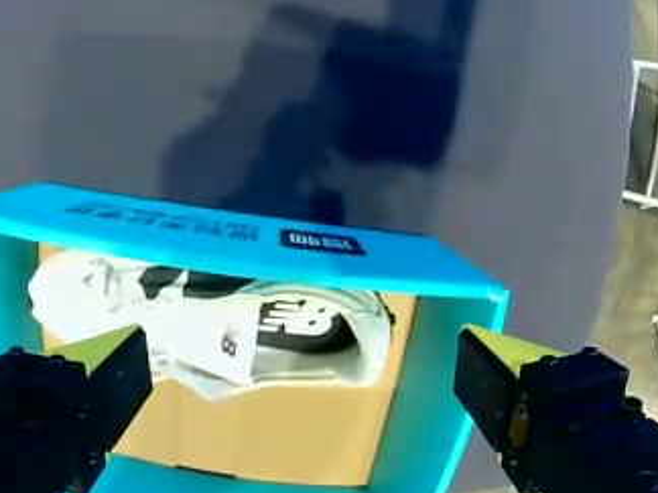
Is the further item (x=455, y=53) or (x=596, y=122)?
(x=596, y=122)

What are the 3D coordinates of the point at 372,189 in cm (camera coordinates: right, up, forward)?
(3.8, 4.8, 36.5)

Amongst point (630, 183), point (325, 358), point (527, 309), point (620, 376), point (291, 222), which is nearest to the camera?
point (620, 376)

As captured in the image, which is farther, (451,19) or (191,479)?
(191,479)

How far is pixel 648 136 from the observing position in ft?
4.003

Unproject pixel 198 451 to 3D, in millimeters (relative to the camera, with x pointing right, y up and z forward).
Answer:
(-132, -223, 406)

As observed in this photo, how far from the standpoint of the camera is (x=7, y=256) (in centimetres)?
28.8

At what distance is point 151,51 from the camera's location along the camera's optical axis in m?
0.315

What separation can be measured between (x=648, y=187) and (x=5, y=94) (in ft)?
5.751

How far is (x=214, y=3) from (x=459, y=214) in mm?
287

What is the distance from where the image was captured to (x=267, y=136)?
0.344 meters

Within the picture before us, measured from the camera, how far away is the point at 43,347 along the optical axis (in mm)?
362

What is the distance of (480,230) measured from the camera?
386mm

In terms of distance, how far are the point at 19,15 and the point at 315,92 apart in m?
0.303

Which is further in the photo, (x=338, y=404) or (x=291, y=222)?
(x=338, y=404)

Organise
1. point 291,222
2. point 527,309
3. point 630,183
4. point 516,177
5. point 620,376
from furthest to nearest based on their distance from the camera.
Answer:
point 630,183 > point 527,309 > point 516,177 > point 291,222 > point 620,376

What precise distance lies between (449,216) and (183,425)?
13.03 inches

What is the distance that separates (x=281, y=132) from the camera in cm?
34.5

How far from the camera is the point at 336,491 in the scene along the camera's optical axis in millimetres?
427

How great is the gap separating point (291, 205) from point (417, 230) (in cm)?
11.4

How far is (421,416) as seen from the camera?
341 millimetres

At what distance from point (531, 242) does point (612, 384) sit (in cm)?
35.1

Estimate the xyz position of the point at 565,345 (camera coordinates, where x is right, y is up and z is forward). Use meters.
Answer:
(0.271, -0.125, 0.436)
